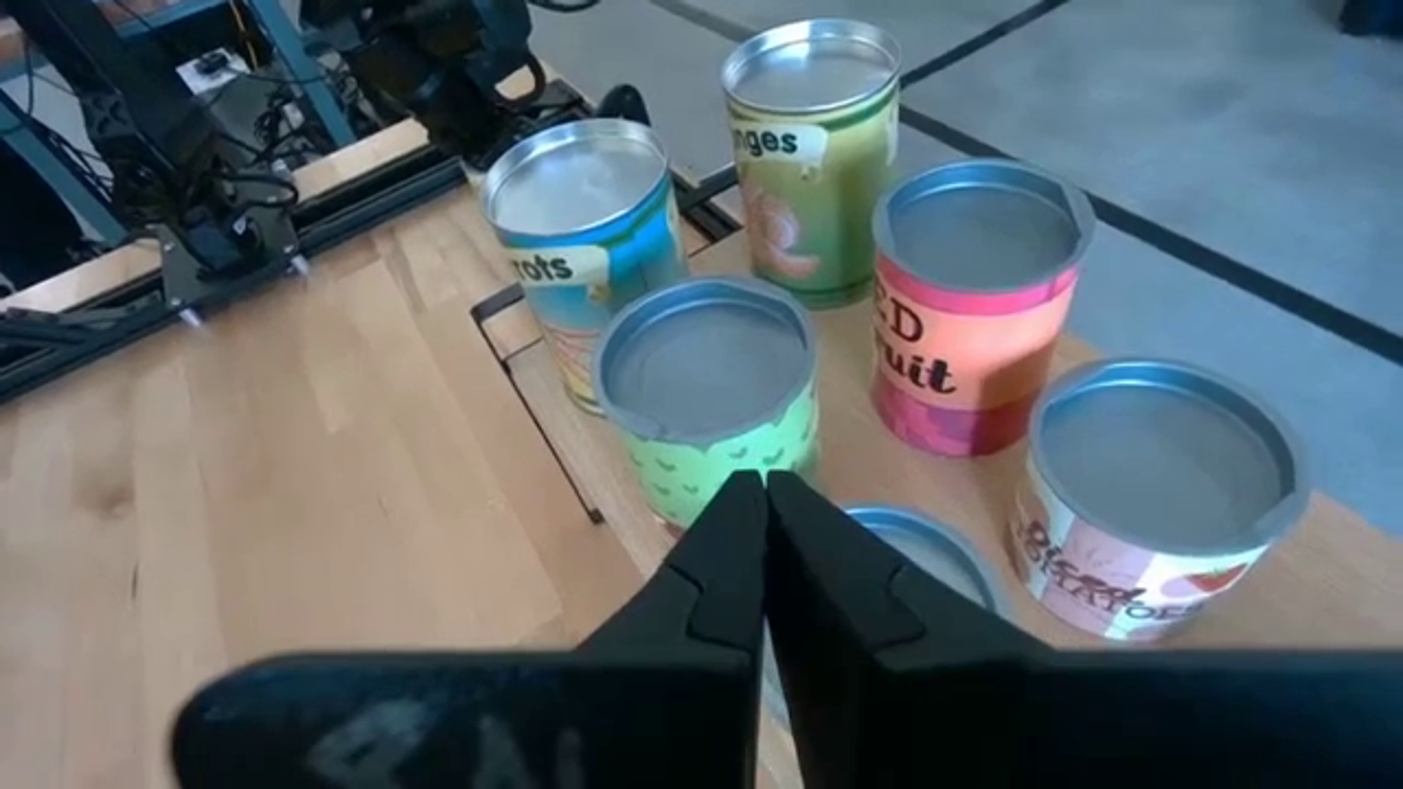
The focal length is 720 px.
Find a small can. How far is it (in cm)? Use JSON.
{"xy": [577, 187], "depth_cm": 24.8}
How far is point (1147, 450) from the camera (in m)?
0.198
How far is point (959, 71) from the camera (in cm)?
226.6
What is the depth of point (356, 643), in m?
0.420
